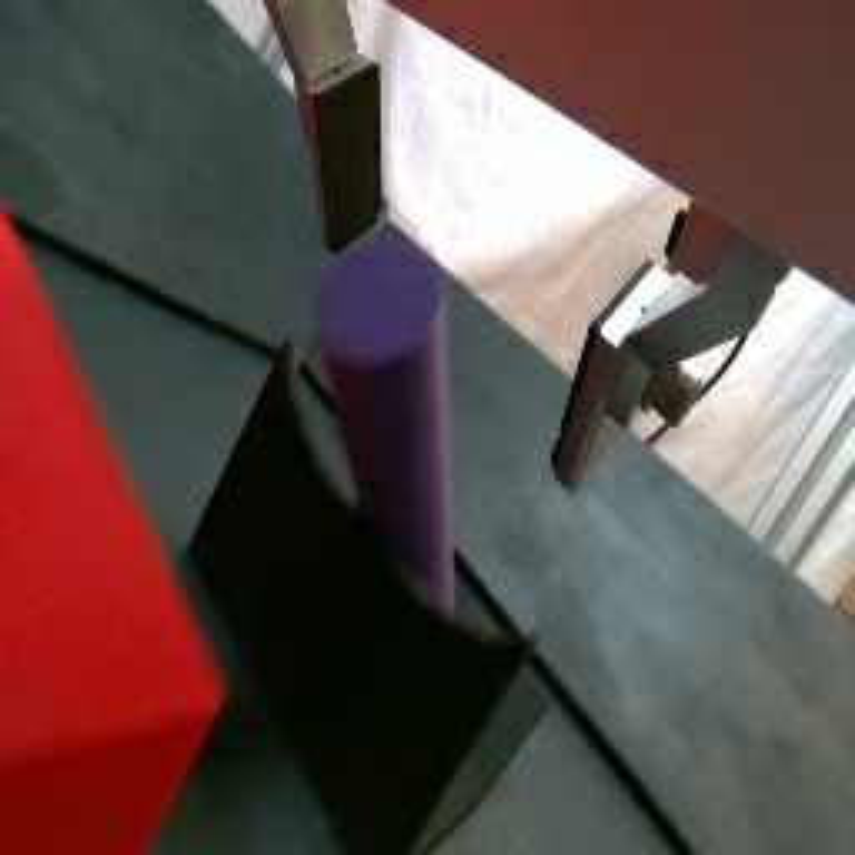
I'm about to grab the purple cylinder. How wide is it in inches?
1.1 inches.
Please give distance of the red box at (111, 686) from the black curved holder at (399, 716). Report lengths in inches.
3.5 inches.
